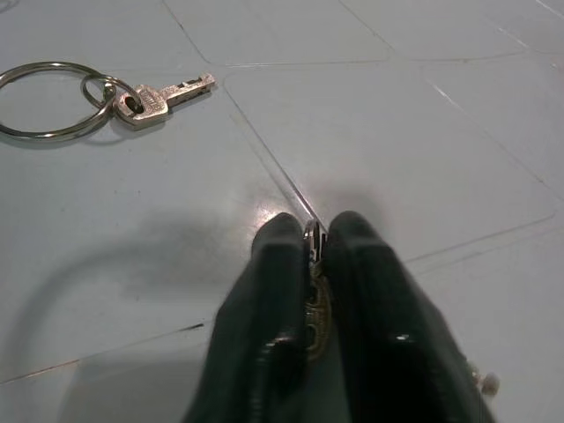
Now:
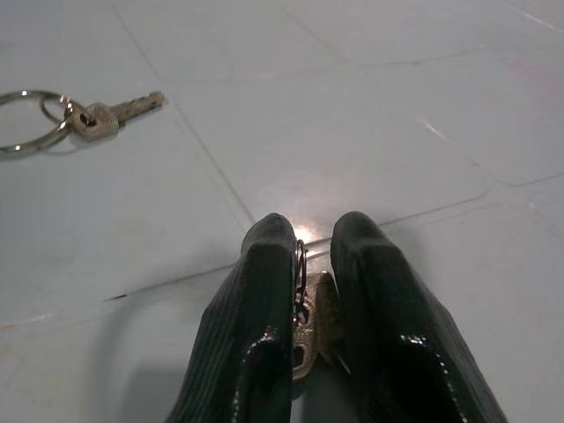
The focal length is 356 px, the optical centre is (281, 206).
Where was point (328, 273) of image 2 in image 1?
hidden
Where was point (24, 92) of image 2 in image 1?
[55, 64]
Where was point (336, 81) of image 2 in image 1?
[392, 75]
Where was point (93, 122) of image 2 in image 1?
[141, 109]
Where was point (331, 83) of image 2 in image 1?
[388, 77]
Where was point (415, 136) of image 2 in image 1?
[480, 144]
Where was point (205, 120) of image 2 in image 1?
[261, 111]
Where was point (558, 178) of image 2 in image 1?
out of view
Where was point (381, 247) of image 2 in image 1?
on the gripper
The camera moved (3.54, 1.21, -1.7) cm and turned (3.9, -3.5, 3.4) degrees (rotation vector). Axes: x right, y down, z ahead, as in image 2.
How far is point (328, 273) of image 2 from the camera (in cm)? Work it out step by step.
Match in image 1: hidden, so can't triangulate
Estimated depth ≈ 11.8 cm
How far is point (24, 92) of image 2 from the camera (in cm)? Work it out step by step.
Match in image 1: (55, 64)
Lens distortion: small
Without the rotation = (55, 64) rotated by (-3.9, 3.5, -3.4) degrees = (82, 108)
Disparity in x = 82 - 24 = 58 px
Pixels from centre = 82 - 281 = -199 px
Depth = (focal length * move right - pixels from centre * move ahead) / disparity = (356 * 3.54 - (-199) * (-1.7)) / 58 = (1260.24 - 338.3) / 58 = 921.94 / 58 = 15.9 cm
